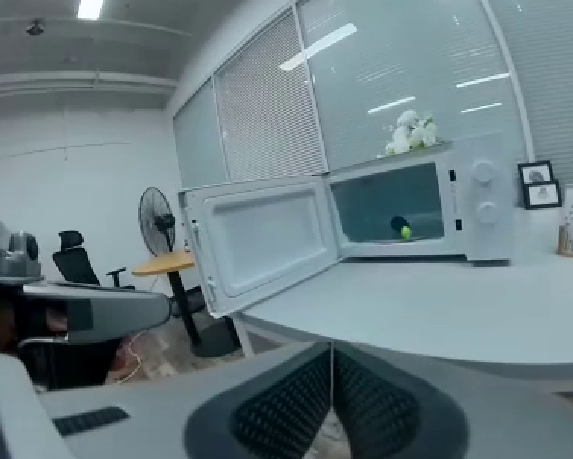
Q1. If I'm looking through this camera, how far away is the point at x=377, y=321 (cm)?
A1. 29.9 cm

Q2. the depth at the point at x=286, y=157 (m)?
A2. 1.587 m

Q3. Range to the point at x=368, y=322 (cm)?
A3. 30.3 cm

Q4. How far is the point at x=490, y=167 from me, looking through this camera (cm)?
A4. 29.2 cm

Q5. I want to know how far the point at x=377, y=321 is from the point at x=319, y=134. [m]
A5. 1.289 m

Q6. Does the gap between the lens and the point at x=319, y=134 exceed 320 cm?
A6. no

